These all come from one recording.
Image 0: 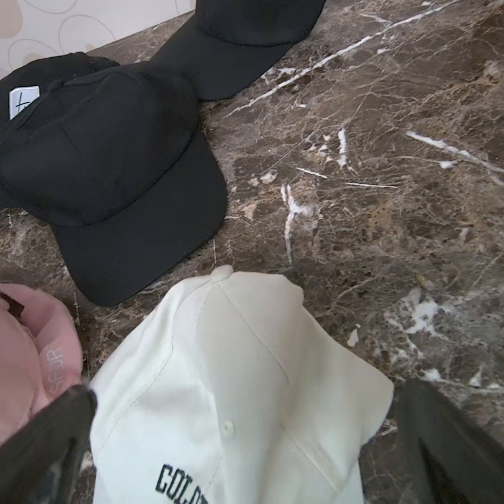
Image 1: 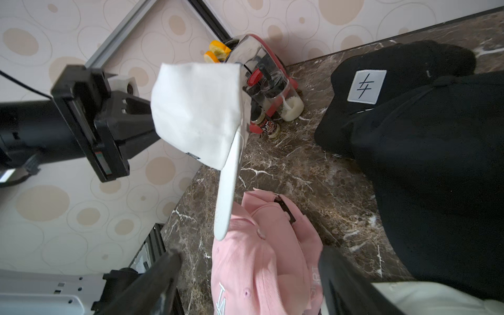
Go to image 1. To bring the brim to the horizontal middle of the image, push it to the left.
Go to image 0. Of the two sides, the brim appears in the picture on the left.
